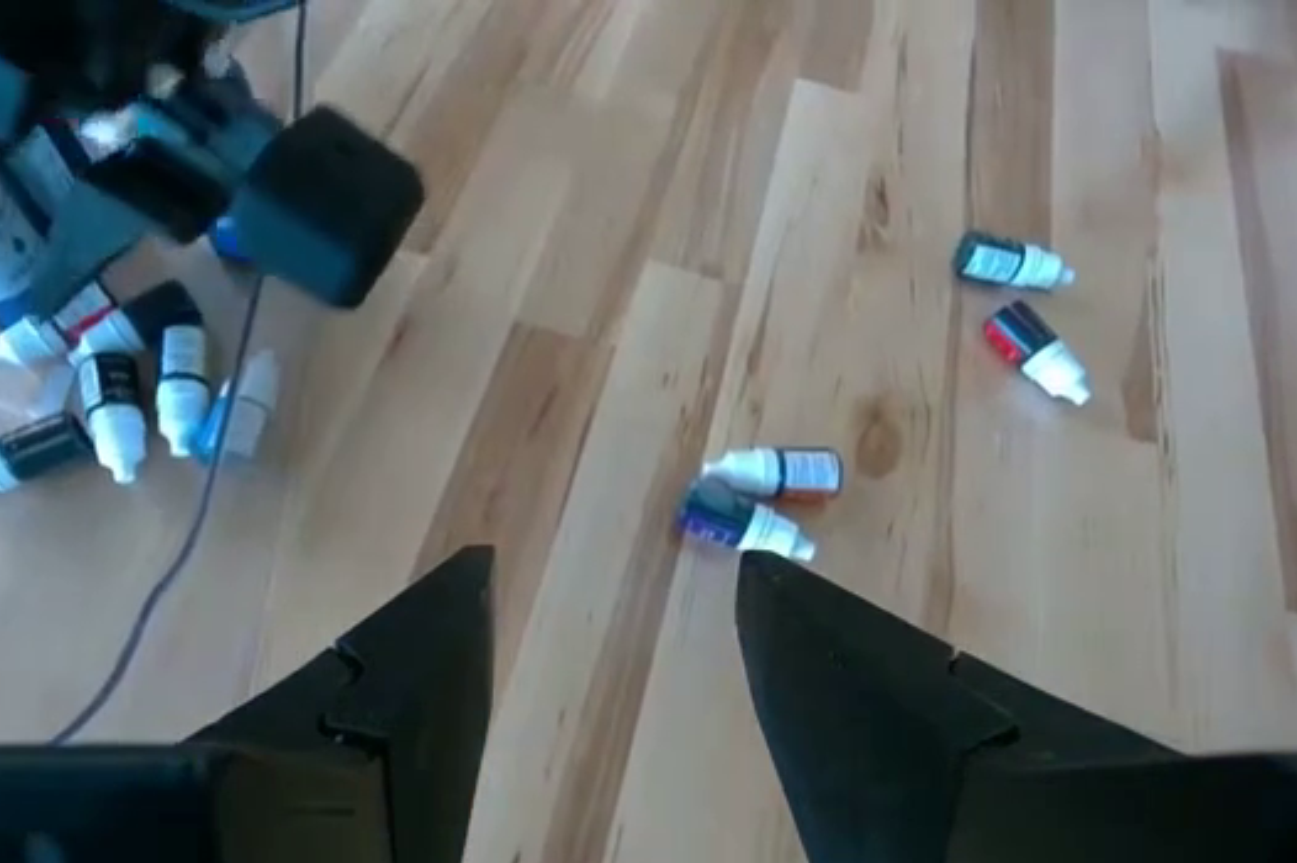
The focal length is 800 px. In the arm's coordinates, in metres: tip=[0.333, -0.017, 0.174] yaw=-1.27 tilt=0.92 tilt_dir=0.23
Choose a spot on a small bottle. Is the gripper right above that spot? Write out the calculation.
Small bottle: pixel (1022, 336)
Where the gripper would land: (545, 799)
Error right in the image ≈ 0.193 m
Error up in the image ≈ 0.174 m
Image right, in the arm's axes = (cos(yaw), sin(yaw)) = (cos(-1.27), sin(-1.27)) = (0.296, -0.955)
Image up, in the arm's axes = (-sin(yaw), cos(yaw)) = (0.955, 0.296)
Move = error right · image right + error up · image up = 0.193 · (0.296, -0.955) + 0.174 · (0.955, 0.296) = (0.223, -0.133) m
New position = tip + move = (0.333, -0.017) + (0.223, -0.133) = (0.556, -0.150) m
Distance to move = √(0.223² + (-0.133)²) = 0.260 m
Lined up (within 0.02 m)? 0.260 ≥ 0.02, so no
